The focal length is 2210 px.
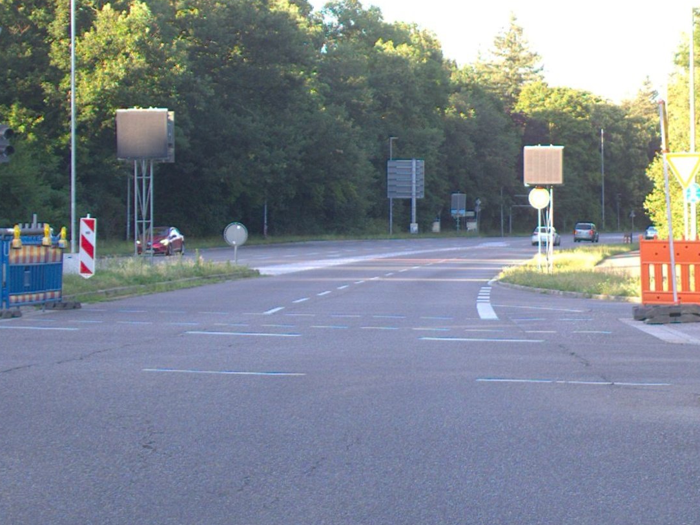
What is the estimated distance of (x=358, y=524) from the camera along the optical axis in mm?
9927

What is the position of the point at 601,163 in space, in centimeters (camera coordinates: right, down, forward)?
(727, -284, 6365)

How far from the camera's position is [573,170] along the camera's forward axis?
6355 cm

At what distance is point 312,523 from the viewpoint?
32.4ft

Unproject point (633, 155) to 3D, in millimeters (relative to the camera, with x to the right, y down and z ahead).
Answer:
(5655, -2126, 43965)

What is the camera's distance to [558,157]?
209 ft

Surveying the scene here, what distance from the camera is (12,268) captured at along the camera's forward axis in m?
34.8

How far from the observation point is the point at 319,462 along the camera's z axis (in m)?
12.0

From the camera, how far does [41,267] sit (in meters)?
31.7

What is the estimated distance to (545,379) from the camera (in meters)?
18.1

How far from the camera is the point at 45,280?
3205cm
